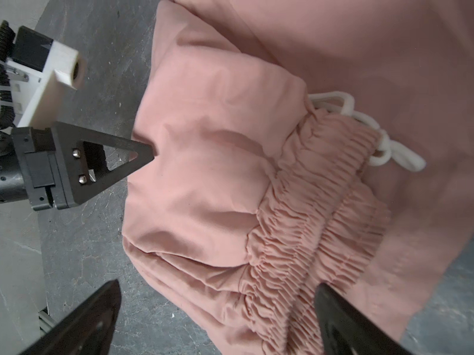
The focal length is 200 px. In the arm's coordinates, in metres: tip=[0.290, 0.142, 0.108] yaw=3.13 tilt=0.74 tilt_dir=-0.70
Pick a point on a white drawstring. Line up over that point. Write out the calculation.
White drawstring: pixel (383, 140)
Spot straight below the gripper: (262, 252)
Offset right in the image ~ 0.066 m
Offset up in the image ~ 0.070 m
Image right, in the arm's axes = (cos(yaw), sin(yaw)) = (cos(3.13), sin(3.13)) = (-1.000, 0.012)
Image up, in the arm's axes = (-sin(yaw), cos(yaw)) = (-0.012, -1.000)
Move = offset right * image right + offset up * image up = 0.066 * (-1.000, 0.012) + 0.070 * (-0.012, -1.000) = (-0.067, -0.069) m
Goal = tip + move = (0.290, 0.142) + (-0.067, -0.069) = (0.223, 0.073) m
Distance to move = sqrt((-0.067)**2 + (-0.069)**2) = 0.096 m
Already lined up (within 0.02 m)? 0.096 >= 0.02, so no
